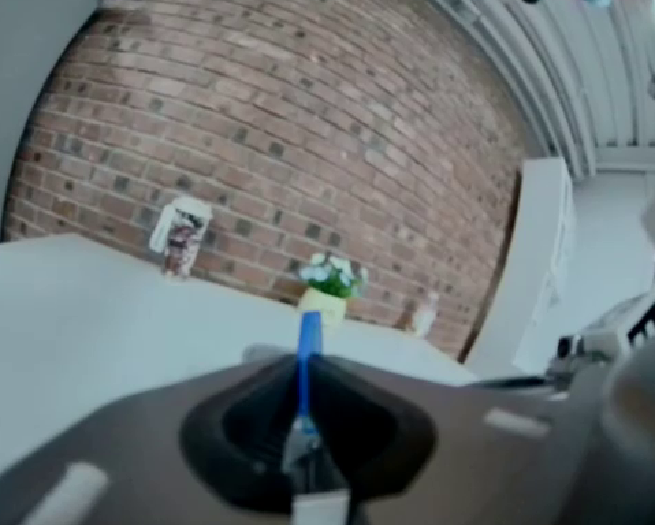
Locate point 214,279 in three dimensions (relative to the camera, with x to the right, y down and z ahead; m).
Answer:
(-0.302, 0.049, 0.499)

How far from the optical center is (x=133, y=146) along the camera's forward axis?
0.341 metres

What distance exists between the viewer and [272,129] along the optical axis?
47.8 cm

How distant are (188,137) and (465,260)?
117.6 centimetres

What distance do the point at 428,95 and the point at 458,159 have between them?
29.7 cm

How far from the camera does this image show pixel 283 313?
498 millimetres

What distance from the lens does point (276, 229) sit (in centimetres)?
54.2

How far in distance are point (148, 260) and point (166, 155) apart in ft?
0.918

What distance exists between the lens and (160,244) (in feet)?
1.161

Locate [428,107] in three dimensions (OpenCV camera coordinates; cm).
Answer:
(42.0, -60.3, 66.8)

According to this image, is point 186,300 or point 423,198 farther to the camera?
point 423,198

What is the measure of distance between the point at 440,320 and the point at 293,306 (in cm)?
74.5

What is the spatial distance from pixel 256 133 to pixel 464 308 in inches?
47.36

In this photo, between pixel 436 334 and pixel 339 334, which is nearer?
pixel 339 334

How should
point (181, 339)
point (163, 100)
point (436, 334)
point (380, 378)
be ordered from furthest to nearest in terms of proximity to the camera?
point (436, 334)
point (163, 100)
point (181, 339)
point (380, 378)

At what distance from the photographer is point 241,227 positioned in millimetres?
503

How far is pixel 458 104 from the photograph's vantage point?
737 mm

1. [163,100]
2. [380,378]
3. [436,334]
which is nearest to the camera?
[380,378]

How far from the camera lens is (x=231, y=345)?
0.286 metres

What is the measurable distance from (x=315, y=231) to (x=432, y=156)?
0.563 meters

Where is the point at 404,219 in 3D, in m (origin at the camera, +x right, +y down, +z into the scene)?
(0.272, -0.149, 0.709)

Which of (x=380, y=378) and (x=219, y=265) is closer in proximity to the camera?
(x=380, y=378)

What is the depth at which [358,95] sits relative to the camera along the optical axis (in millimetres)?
550
